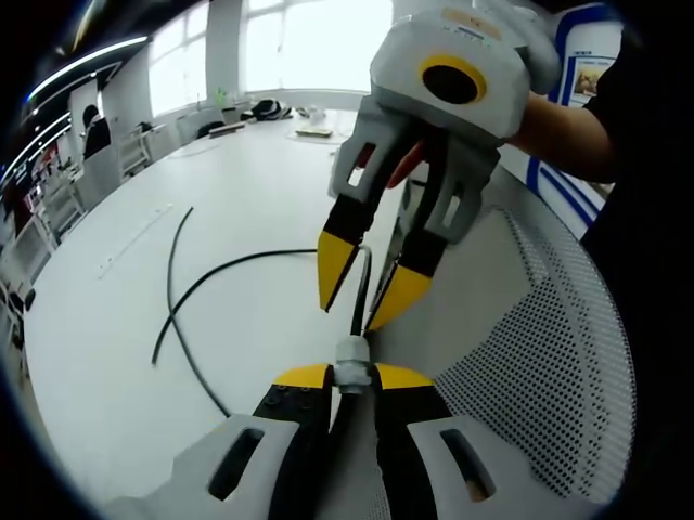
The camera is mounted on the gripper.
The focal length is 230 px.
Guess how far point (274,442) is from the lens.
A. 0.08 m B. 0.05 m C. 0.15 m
B. 0.05 m
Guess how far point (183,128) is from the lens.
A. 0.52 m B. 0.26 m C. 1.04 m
C. 1.04 m
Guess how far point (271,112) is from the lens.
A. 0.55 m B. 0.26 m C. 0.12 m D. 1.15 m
D. 1.15 m
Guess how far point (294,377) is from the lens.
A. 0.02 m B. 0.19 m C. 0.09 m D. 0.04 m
C. 0.09 m
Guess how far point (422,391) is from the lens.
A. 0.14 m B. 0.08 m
B. 0.08 m
